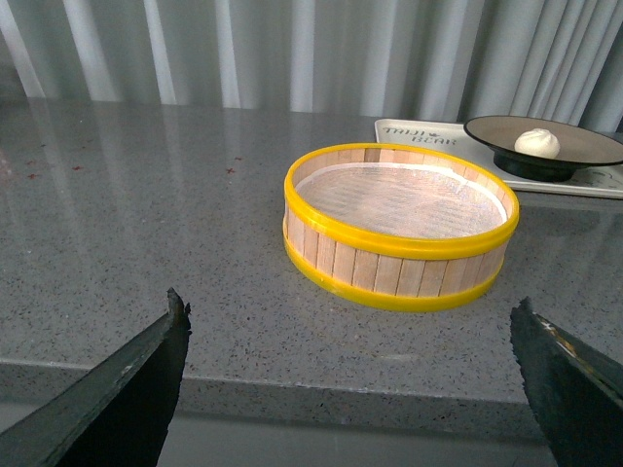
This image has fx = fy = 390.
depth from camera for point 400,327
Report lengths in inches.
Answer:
11.7 inches
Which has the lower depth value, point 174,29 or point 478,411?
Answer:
point 478,411
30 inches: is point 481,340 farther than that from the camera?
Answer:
no
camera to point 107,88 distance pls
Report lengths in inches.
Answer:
31.8 inches
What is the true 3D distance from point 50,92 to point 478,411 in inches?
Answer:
39.3 inches
